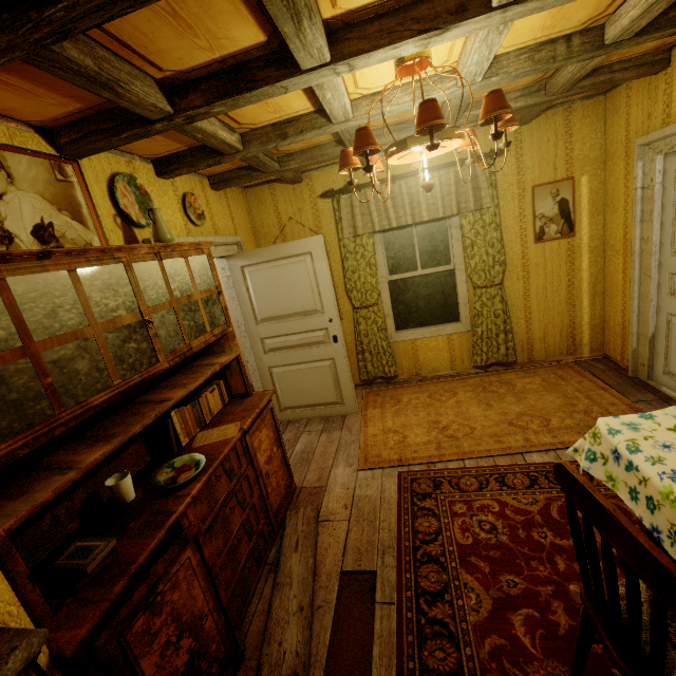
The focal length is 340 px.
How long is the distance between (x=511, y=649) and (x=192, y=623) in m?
1.50

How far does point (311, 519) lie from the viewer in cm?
259

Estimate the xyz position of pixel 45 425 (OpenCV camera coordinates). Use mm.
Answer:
(-1057, 315, 1224)

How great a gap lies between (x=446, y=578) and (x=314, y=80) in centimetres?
284

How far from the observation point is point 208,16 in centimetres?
131

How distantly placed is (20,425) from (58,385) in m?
0.18

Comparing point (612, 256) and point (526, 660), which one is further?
point (612, 256)

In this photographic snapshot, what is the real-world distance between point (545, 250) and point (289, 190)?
3.17 m

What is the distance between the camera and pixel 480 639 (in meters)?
1.67

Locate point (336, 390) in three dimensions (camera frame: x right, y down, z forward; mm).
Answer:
(-19, 621, 4012)

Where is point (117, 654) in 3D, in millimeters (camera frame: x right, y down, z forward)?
(-802, 1152, 1230)

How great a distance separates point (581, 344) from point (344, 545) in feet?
12.4

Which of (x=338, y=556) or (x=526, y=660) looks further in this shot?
(x=338, y=556)

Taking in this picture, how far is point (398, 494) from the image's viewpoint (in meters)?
2.70

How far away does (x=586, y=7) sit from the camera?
5.95 feet

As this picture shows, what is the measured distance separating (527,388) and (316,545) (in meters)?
2.88

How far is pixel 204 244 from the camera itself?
2.41 meters

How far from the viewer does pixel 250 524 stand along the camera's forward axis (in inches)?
89.0

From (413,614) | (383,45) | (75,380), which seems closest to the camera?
(75,380)

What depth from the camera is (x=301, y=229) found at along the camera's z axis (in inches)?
172

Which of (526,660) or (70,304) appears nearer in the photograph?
(70,304)

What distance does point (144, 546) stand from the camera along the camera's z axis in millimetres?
1420

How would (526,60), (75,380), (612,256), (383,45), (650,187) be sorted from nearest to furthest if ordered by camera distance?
(75,380) → (383,45) → (526,60) → (650,187) → (612,256)
